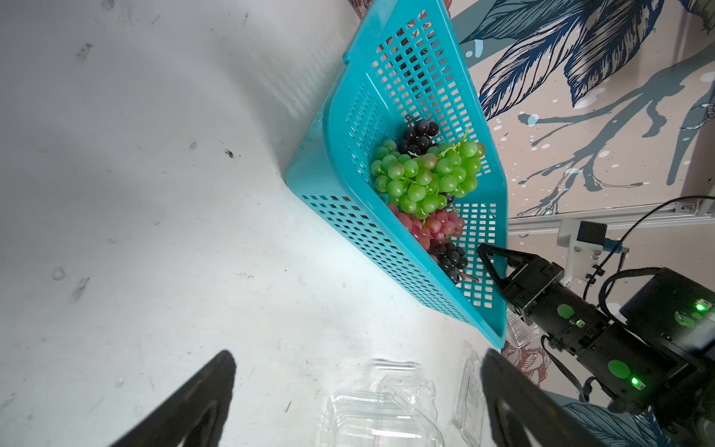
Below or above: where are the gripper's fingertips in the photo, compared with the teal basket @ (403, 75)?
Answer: below
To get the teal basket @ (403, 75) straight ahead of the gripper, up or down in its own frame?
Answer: up
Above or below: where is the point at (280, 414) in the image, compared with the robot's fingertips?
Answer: below
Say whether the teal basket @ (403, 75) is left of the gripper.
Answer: no
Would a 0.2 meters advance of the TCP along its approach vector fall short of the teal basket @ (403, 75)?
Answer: yes
